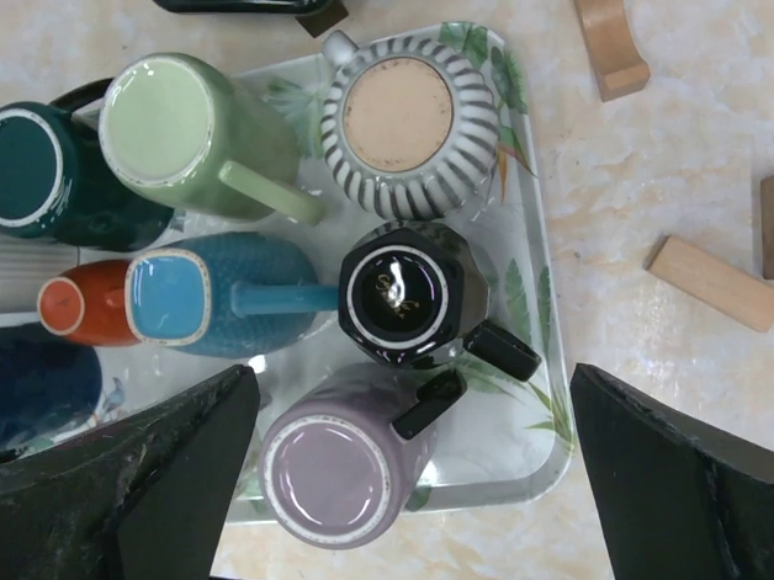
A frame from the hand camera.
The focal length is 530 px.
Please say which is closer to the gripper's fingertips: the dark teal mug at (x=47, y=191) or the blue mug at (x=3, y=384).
The dark teal mug
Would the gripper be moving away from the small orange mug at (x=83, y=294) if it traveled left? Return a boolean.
False
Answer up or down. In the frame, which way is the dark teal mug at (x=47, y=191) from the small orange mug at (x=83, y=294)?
Up
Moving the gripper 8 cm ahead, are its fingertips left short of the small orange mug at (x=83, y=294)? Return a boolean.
True
